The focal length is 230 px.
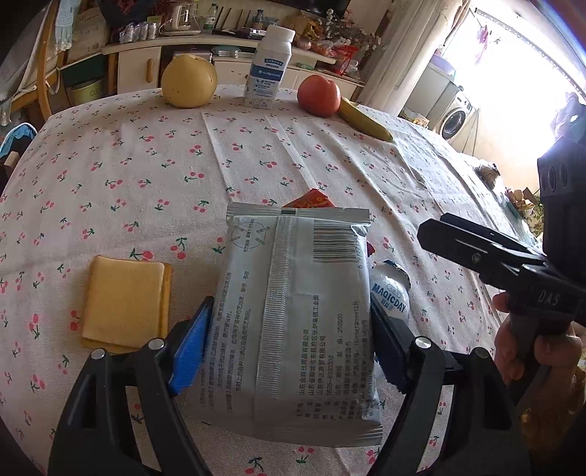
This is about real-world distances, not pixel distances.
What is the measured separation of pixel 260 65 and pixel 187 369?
0.336m

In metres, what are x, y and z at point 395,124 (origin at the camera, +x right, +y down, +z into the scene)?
(0.282, -0.306, 0.495)

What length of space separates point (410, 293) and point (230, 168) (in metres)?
0.204

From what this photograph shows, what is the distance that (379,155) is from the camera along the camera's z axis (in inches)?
12.61

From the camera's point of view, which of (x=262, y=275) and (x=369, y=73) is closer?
(x=262, y=275)

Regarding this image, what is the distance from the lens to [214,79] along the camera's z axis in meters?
0.234

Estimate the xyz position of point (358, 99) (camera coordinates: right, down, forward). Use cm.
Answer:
(56.5, -115.2, 153.2)

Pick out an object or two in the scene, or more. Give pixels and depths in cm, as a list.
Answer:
- yellow flat block (125,296): 10.2 cm
- grey foil packet (297,311): 9.9 cm

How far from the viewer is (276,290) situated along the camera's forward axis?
10.4 centimetres

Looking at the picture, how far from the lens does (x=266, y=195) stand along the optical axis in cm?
19.4

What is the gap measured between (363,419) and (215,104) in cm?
37.1

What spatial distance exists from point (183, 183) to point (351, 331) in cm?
17.0

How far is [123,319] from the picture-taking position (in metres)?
0.094

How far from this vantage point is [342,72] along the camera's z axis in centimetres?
126.0

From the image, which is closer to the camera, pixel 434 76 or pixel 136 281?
pixel 136 281

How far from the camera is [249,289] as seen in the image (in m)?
0.105

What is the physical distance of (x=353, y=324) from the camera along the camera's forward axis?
0.094 metres

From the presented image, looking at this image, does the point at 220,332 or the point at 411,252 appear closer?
the point at 220,332
